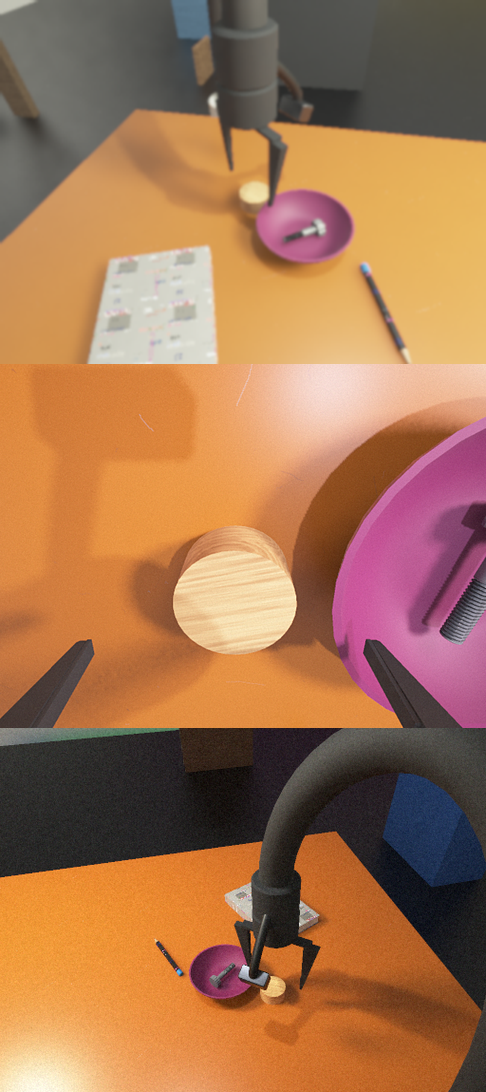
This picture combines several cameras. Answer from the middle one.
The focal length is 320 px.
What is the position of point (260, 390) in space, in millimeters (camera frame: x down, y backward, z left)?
(-56, -116, -6)

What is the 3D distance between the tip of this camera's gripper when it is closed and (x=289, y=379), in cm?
9.7

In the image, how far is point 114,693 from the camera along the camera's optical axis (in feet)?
0.575

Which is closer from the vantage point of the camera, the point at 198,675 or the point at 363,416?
the point at 363,416

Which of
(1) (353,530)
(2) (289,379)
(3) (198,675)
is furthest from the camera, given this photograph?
(3) (198,675)

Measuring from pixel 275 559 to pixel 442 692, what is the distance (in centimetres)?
10.0

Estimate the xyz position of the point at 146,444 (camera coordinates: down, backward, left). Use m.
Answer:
(-0.039, -0.124, 0.037)

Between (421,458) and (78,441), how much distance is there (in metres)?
0.118

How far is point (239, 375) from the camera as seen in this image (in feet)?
0.375

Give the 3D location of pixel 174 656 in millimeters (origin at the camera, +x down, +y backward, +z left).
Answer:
(56, -165, 35)

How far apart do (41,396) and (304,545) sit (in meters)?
0.115

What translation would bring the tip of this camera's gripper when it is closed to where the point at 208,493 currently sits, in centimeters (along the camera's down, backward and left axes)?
(-5.7, -1.7, 1.0)

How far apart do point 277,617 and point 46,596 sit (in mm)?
108

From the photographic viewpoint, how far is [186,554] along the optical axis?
0.467 ft

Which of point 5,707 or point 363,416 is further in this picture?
point 5,707

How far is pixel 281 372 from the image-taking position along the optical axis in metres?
0.114

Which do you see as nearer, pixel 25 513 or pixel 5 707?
pixel 25 513

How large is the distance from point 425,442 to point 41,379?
14.2 cm

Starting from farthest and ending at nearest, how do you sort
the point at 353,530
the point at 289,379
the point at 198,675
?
1. the point at 198,675
2. the point at 353,530
3. the point at 289,379

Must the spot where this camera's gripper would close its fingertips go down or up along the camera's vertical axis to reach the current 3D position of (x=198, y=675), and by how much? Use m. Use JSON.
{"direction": "down", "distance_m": 0.033}

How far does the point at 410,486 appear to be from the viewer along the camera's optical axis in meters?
0.116

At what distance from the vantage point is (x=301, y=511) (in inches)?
5.30

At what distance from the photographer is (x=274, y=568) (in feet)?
0.383

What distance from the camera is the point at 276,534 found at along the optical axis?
0.455ft

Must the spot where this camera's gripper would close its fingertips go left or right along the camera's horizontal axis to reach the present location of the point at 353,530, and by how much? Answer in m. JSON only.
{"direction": "right", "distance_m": 0.051}

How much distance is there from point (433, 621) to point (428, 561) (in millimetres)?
33

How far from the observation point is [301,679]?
0.565ft
